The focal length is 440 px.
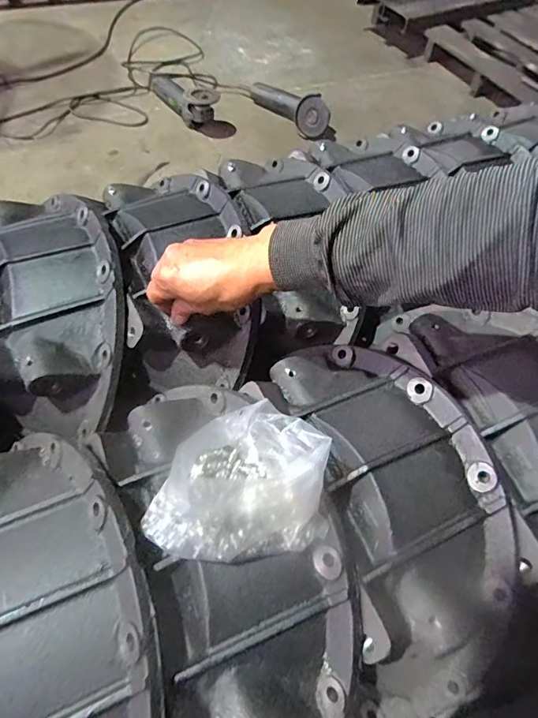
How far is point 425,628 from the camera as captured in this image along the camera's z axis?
359 millimetres

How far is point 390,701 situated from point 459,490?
0.23 metres

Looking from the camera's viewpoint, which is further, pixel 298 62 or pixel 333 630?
pixel 298 62

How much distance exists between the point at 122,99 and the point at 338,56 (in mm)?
739

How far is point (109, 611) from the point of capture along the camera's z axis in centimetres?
33.1

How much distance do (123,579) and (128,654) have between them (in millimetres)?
49

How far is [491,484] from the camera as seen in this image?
400mm

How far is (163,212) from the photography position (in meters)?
0.57

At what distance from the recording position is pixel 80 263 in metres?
0.51

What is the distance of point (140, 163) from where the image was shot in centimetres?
112.3

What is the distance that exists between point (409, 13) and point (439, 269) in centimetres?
155.5

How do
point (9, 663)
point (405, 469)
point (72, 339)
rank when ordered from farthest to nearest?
1. point (72, 339)
2. point (405, 469)
3. point (9, 663)

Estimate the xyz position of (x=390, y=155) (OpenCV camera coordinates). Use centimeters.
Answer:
(18.5, -31.0, 67.6)

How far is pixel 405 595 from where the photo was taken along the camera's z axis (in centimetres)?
37.2

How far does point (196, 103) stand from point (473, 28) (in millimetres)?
979

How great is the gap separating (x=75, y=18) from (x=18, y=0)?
23.6 centimetres

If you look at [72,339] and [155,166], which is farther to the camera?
[155,166]

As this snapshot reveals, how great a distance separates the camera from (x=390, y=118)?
1349 mm

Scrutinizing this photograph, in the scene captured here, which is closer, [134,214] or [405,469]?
[405,469]

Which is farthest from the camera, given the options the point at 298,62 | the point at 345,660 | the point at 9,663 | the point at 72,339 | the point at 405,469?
the point at 298,62

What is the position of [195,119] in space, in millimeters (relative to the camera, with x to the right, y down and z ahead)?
(-192, -623, 1156)

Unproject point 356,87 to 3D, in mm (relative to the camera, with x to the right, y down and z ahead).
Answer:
(278, -859, 1403)

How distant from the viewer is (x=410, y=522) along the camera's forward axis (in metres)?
0.39
